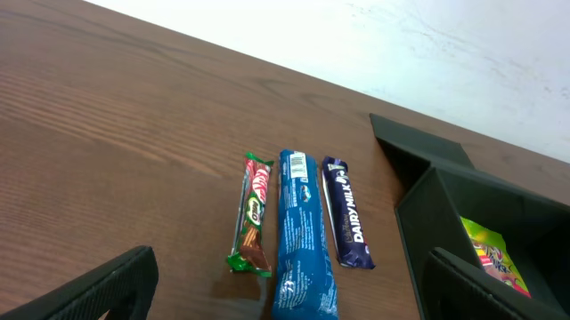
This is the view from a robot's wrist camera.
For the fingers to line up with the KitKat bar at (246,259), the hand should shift 32 mm to the left.
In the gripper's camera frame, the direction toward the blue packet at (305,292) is down.
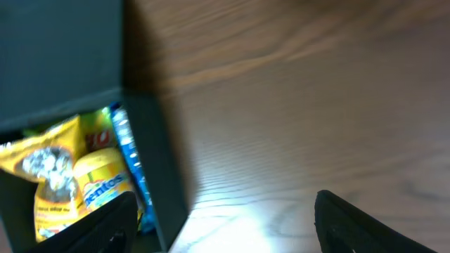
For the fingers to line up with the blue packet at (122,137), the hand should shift 122 mm to the left.
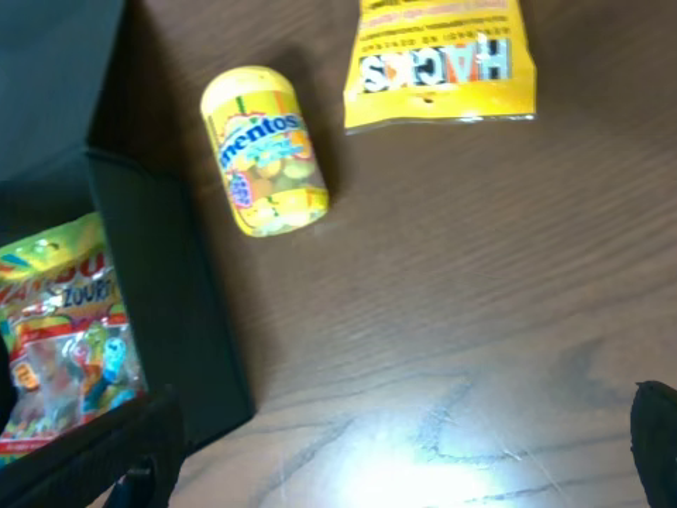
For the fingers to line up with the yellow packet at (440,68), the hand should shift 22 mm to the right.
